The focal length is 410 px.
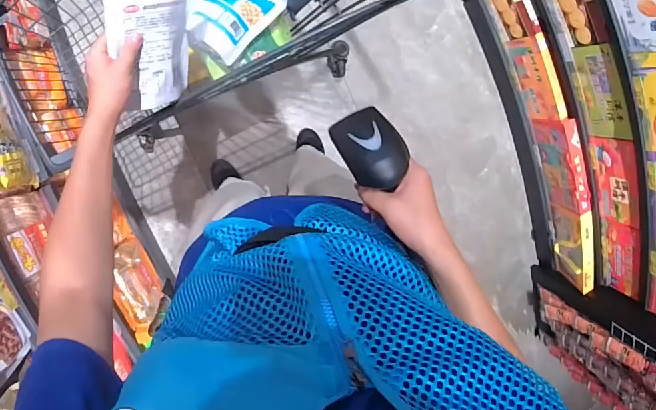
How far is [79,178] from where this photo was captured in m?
0.386

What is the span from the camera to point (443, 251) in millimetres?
425

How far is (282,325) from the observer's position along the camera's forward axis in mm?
305

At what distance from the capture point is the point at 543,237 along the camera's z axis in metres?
1.576

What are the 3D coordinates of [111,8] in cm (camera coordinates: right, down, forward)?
(-26.5, -24.5, 41.4)

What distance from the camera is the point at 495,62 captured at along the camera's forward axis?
1.399 m

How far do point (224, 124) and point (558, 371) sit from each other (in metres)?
1.783

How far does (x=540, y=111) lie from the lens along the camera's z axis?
4.203ft

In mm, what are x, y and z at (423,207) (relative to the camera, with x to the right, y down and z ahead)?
(103, 4, 433)

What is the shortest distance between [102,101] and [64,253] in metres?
0.196

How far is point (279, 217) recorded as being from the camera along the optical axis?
0.457 metres

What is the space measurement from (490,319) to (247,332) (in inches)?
11.17

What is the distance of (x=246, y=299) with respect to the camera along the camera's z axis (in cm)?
33.6

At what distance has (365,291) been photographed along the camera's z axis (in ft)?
1.005

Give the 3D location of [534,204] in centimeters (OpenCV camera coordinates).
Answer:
(87.7, 2.6, 156.2)
